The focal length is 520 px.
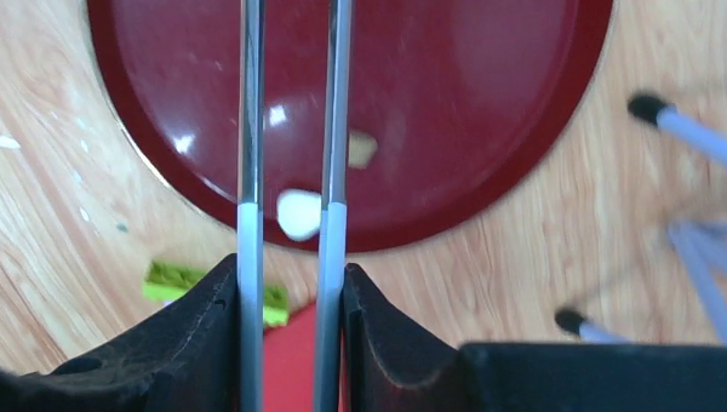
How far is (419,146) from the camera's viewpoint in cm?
35.1

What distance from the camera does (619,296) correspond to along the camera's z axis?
437mm

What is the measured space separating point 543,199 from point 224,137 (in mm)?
230

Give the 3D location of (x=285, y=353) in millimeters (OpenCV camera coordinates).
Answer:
(-60, 112, 392)

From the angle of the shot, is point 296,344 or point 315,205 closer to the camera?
point 315,205

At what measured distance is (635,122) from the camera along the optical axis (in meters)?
0.380

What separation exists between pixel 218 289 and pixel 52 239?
0.885 ft

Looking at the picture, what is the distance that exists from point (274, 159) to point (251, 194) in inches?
8.44

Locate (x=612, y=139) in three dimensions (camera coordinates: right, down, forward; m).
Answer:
(0.174, -0.046, 0.382)

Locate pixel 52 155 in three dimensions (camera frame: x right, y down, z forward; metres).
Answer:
(-0.194, -0.031, 0.306)

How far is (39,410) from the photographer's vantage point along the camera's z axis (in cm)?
4.2

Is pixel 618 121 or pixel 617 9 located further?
pixel 618 121

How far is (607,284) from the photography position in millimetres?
430

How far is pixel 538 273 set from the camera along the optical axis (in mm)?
413

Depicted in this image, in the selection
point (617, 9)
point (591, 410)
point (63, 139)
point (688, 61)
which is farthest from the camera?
point (688, 61)

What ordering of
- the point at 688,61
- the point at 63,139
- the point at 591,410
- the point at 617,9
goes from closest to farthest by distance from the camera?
1. the point at 591,410
2. the point at 63,139
3. the point at 617,9
4. the point at 688,61

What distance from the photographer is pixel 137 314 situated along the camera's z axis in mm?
357

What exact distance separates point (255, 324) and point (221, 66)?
222 millimetres

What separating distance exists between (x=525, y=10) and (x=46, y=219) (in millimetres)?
333

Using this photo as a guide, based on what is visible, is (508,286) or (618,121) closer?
(618,121)

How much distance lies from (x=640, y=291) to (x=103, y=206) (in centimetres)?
41.3

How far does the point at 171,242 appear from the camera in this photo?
0.343m

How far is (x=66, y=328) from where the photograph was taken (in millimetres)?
349
